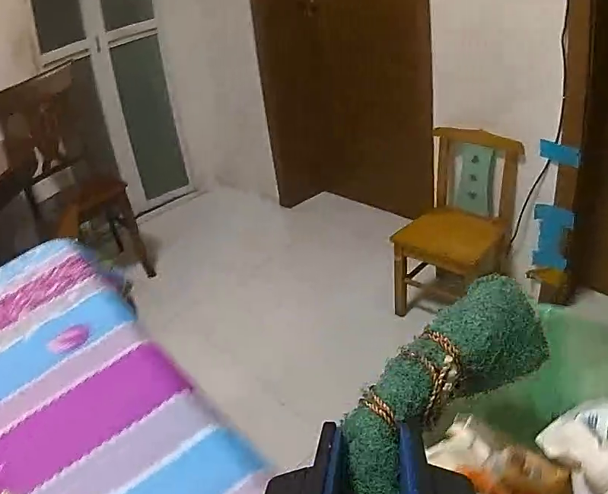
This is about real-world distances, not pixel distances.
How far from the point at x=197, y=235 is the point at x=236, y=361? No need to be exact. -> That's roughly 91 centimetres.
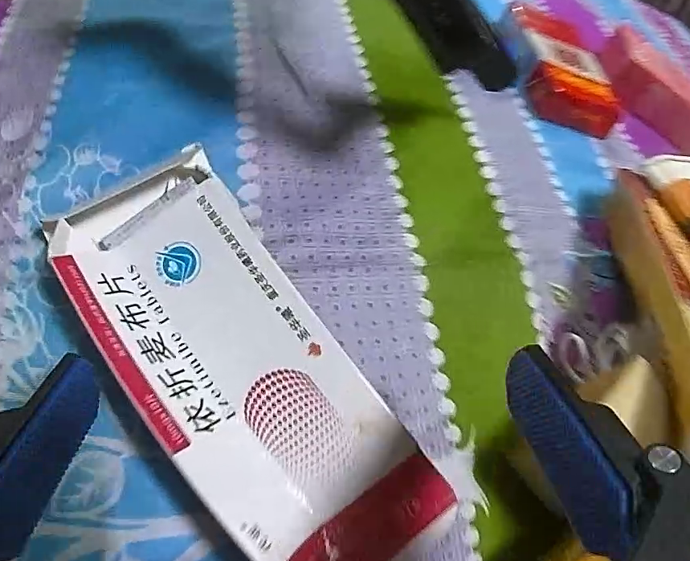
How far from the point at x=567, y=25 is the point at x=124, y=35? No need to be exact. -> That's roughly 27 centimetres.
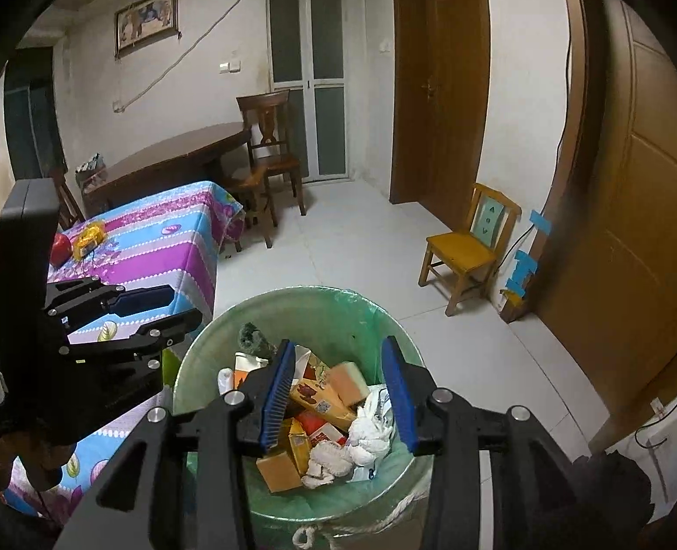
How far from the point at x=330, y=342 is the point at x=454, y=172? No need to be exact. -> That's roughly 159 centimetres.
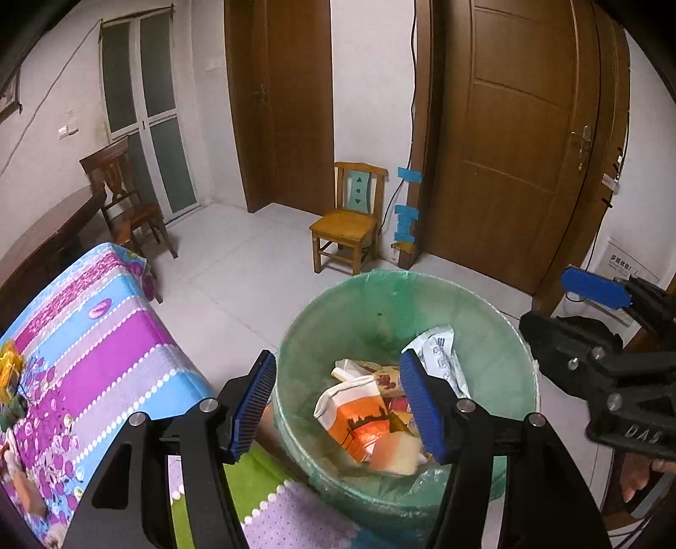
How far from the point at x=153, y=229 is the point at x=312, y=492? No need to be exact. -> That's roughly 213 centimetres.
